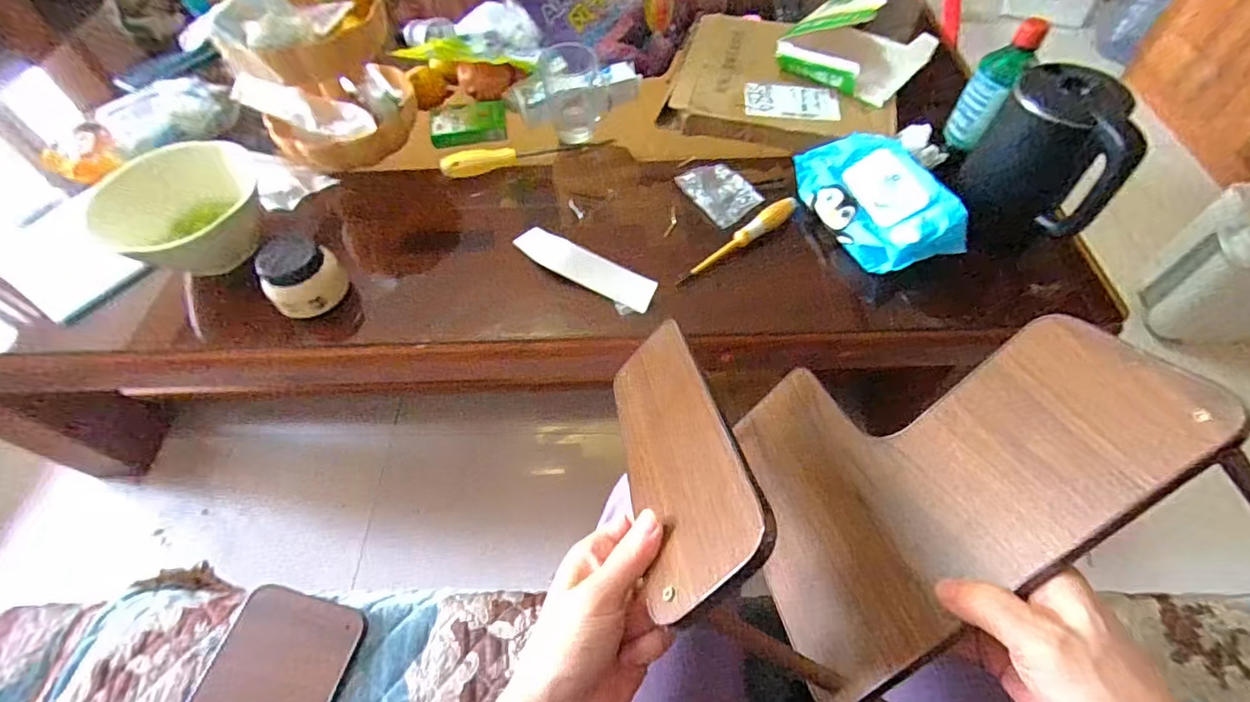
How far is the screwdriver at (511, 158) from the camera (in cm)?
78.6
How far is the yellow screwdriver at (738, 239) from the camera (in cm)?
68.8
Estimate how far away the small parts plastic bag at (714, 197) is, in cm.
73.9
